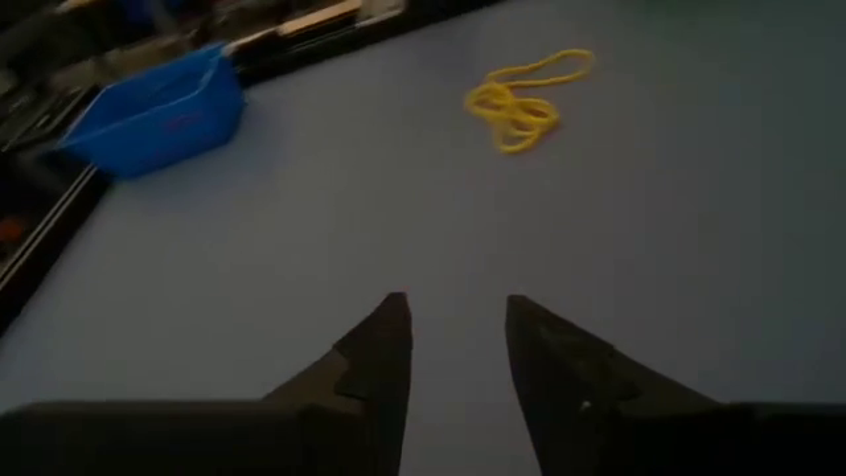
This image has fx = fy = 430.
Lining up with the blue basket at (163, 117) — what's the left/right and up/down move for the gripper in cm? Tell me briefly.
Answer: 24.2 centimeters to the left and 3.2 centimeters up, roughly.
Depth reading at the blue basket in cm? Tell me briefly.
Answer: That's 37.3 centimeters.
